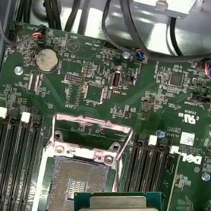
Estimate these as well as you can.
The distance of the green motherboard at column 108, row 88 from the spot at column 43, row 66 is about 6 centimetres.
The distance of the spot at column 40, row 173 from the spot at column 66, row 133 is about 4 centimetres.
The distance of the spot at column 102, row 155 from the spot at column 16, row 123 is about 8 centimetres.
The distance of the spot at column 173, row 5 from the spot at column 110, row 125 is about 12 centimetres.
